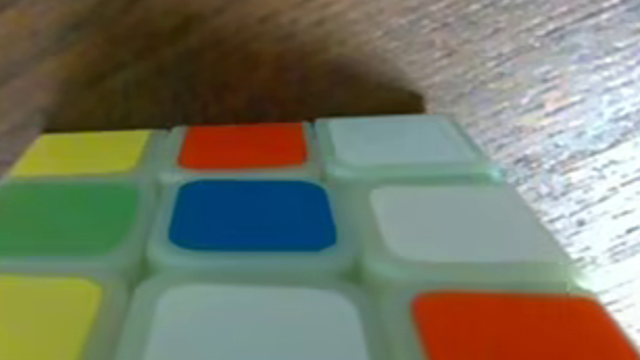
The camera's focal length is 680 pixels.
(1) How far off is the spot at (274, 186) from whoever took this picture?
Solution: The spot at (274, 186) sits about 7.7 centimetres away.
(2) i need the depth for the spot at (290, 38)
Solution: Maybe 8.7 centimetres.
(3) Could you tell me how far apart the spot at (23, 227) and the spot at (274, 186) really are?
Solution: approx 2.8 centimetres
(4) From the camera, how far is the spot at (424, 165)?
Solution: Somewhere near 8.3 centimetres.
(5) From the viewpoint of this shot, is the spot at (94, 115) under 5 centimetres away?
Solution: no
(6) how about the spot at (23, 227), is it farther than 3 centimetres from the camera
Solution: yes
